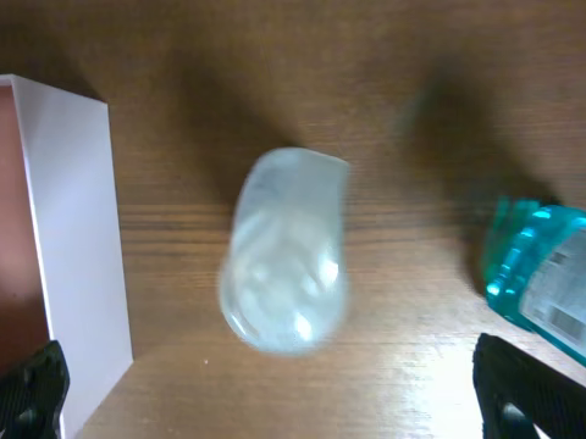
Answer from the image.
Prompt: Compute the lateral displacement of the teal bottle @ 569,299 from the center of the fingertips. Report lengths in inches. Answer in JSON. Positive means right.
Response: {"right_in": 6.0}

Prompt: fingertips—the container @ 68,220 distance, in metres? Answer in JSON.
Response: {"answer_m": 0.163}

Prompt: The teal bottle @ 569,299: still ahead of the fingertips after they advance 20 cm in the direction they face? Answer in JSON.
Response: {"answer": false}

